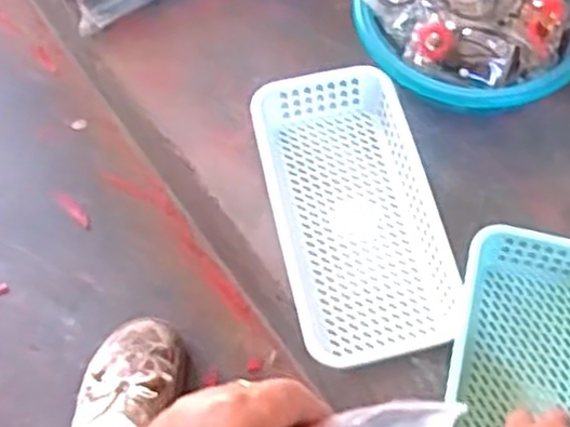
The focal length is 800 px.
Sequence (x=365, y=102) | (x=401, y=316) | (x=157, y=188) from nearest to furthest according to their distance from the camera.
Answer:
(x=401, y=316) → (x=365, y=102) → (x=157, y=188)

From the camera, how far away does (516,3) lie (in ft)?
2.272

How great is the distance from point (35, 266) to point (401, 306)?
1.430 feet

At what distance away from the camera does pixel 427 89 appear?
70.4cm

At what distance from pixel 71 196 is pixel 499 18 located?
520mm

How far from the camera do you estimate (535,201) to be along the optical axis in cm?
70.9

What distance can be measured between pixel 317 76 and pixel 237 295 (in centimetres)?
27.6

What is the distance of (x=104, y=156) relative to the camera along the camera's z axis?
0.960 m

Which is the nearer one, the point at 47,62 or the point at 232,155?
the point at 232,155

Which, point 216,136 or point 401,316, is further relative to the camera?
point 216,136

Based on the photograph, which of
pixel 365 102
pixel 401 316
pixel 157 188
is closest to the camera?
pixel 401 316

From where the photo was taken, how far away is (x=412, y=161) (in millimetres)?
711

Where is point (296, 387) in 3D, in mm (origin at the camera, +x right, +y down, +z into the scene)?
(6, 78, 366)

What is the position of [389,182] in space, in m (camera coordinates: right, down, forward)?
(0.096, -0.029, 0.717)

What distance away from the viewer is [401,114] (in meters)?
0.705

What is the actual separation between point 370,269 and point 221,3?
12.54 inches

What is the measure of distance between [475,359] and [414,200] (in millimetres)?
152

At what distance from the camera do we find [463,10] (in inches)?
27.52

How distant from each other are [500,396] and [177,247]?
416mm

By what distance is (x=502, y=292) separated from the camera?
641 mm

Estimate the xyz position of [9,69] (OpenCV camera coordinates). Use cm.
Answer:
(-33.1, -17.7, 101.6)

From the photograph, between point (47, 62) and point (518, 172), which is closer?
point (518, 172)

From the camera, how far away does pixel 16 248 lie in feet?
3.003
